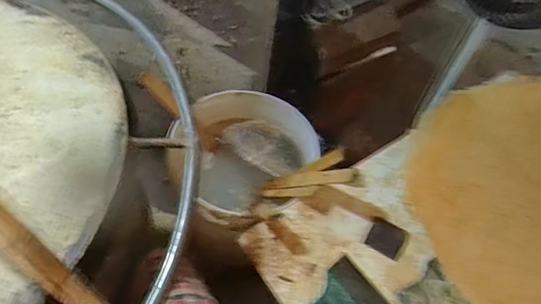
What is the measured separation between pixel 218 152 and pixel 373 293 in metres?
0.411

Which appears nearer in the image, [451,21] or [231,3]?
[231,3]

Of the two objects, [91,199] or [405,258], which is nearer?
[91,199]

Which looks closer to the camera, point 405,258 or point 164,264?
point 164,264

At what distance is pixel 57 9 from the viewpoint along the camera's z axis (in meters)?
0.912

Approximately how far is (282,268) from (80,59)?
440mm

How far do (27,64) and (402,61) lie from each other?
49.85 inches

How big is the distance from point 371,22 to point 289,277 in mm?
1026

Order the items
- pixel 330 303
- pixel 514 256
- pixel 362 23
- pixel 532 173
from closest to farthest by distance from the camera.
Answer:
pixel 330 303, pixel 514 256, pixel 532 173, pixel 362 23

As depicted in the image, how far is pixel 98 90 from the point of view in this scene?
22.34 inches

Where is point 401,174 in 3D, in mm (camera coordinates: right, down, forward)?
(246, 41, 758)

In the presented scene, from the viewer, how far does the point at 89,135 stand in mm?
519

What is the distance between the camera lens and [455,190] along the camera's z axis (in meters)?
0.746

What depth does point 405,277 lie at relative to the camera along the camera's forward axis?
660 millimetres

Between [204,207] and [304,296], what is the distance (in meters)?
0.214

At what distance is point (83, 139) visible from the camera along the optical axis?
20.25 inches

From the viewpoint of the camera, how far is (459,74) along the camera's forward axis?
3.517 feet

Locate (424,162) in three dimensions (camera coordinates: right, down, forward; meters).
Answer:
(0.292, 0.020, 0.766)

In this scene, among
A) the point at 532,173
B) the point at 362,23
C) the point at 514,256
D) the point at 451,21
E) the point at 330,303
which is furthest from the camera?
the point at 451,21

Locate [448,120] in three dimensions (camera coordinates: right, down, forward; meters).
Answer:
(0.337, -0.060, 0.763)

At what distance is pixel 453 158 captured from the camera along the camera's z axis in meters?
0.755

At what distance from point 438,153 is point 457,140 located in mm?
40

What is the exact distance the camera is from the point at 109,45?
0.986 meters
